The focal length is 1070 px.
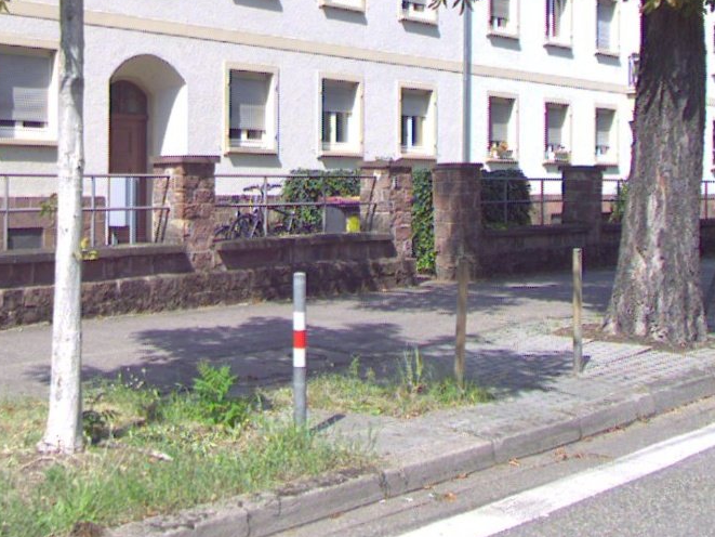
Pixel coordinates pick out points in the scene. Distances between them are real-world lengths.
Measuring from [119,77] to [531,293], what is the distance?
9095mm

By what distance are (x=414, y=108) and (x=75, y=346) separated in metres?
17.3

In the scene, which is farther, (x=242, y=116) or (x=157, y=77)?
(x=242, y=116)

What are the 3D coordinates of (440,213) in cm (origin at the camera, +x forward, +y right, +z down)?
(1561, 111, -75)

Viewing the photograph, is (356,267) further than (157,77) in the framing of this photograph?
No

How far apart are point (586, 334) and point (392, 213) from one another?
4.67m

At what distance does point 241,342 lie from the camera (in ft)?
30.0

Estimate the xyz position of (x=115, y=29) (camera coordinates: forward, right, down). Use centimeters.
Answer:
(1781, -409, -392)

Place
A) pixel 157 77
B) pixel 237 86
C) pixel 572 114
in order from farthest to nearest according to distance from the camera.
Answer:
pixel 572 114 > pixel 237 86 > pixel 157 77

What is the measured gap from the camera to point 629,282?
1000cm

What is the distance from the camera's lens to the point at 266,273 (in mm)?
12203

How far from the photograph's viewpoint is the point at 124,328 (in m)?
9.56

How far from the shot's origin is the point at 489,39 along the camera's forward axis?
88.5 ft

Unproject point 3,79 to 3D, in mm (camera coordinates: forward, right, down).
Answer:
(16244, -5572, -2862)

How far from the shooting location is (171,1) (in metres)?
18.8

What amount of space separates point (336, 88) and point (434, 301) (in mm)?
11326

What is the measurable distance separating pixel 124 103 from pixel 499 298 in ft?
29.8

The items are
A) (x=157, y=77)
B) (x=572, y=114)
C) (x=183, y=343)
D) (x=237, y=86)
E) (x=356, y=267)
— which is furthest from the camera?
(x=572, y=114)

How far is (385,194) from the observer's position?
14204 mm

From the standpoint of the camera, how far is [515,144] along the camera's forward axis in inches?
1101

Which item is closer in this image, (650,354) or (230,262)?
(650,354)

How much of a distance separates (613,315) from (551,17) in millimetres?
20806

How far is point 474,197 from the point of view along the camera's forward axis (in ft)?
51.1
